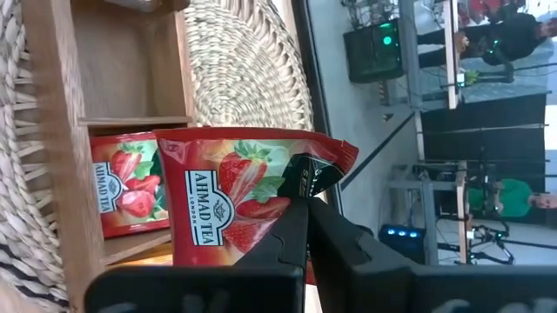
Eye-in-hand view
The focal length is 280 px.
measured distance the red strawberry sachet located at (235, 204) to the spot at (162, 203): 10 cm
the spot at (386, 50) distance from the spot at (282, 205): 269 cm
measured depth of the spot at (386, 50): 245 cm
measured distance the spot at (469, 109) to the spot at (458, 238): 169 cm
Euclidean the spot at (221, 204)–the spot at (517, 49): 334 cm
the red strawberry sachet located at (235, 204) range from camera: 11 cm
